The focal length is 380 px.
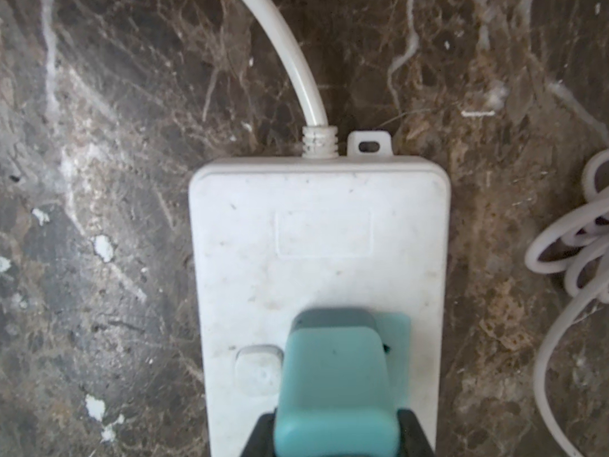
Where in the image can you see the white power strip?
(319, 234)

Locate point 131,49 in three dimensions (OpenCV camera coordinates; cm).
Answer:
(-5.7, -5.6, 13.0)

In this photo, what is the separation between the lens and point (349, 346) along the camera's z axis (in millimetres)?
93

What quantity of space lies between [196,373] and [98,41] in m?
0.119

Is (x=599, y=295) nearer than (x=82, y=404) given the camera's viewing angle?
Yes

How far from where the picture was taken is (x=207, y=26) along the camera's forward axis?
0.128 metres

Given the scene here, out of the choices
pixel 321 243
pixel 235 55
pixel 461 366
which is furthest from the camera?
pixel 461 366

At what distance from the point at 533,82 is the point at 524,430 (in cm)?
14.0

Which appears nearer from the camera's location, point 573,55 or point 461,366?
point 573,55

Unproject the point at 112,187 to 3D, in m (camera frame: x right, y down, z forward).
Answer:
(-0.067, -0.014, 0.141)

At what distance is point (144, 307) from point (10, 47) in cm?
9.3

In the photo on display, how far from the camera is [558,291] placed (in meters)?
0.147

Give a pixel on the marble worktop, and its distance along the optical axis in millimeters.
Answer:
(33, 188), 142 millimeters

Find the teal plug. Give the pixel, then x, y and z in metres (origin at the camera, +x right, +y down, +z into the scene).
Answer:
(336,385), at (0.007, 0.032, 0.082)

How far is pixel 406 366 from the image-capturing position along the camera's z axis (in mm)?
116

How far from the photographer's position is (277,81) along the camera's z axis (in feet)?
0.429

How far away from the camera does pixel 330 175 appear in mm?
104

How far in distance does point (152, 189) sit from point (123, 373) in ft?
0.234

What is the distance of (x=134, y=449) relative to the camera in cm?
16.7

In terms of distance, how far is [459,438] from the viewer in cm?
16.4
